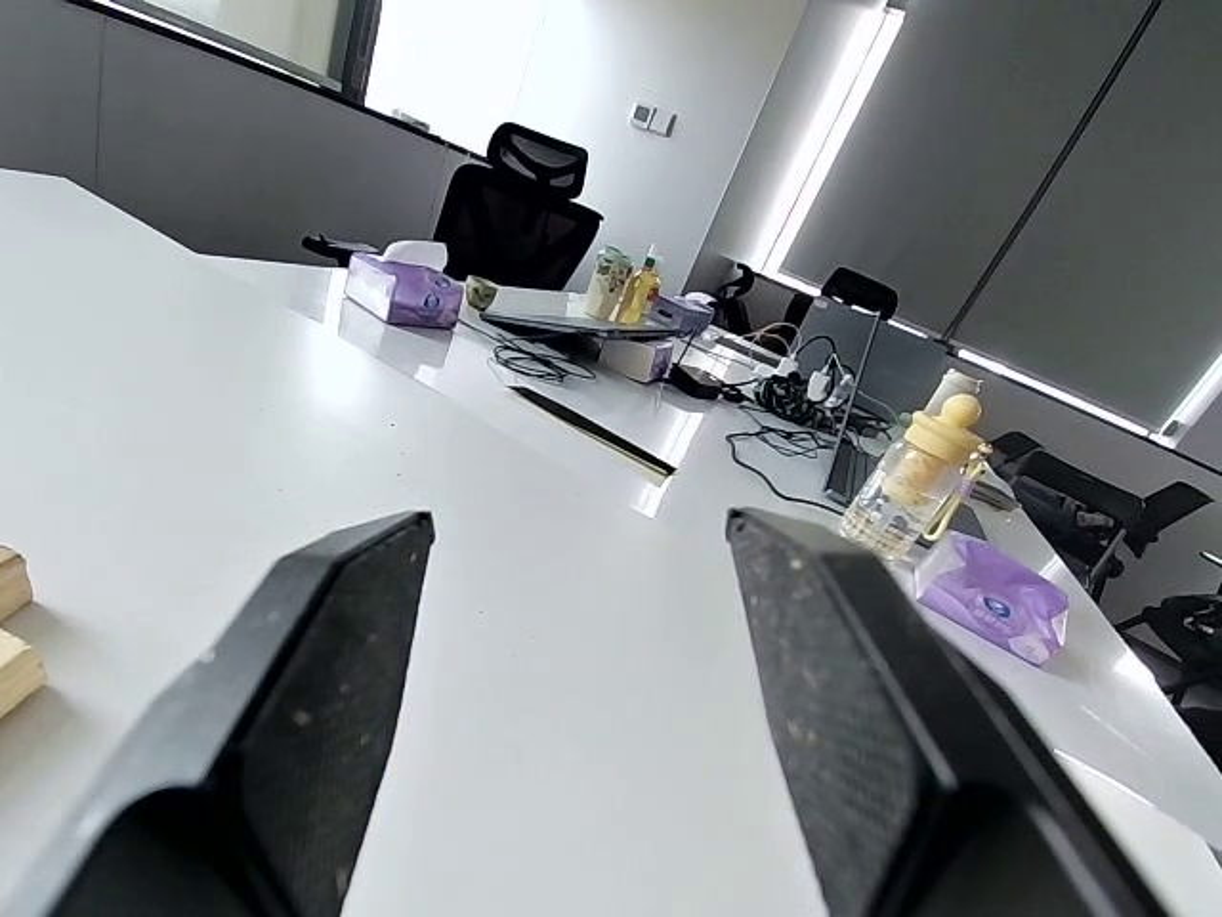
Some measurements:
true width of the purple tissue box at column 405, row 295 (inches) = 3
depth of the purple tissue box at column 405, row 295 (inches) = 29
